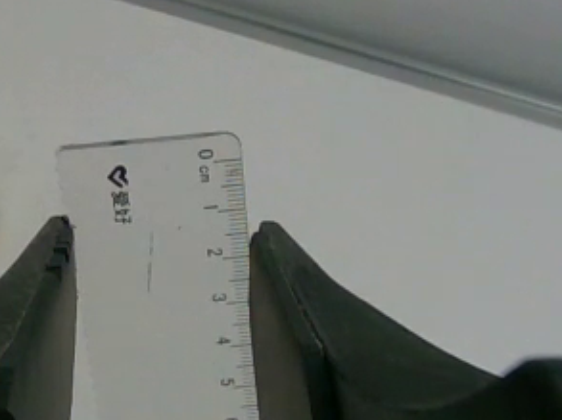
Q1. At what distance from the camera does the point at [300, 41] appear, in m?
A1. 0.749 meters

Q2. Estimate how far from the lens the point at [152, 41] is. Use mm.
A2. 707 millimeters

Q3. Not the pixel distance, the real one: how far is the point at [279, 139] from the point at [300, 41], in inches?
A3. 5.9 inches

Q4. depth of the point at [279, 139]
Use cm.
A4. 64.6 centimeters

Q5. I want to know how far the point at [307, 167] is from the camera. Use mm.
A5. 630 millimeters

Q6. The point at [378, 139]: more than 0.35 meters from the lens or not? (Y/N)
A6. Y

